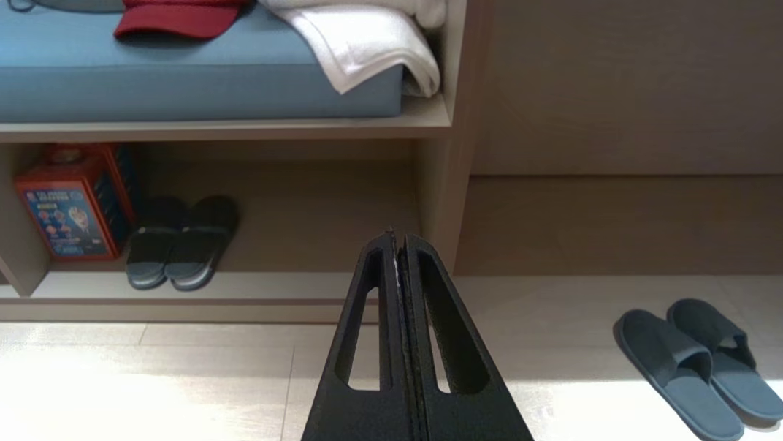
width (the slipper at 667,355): 109 millimeters
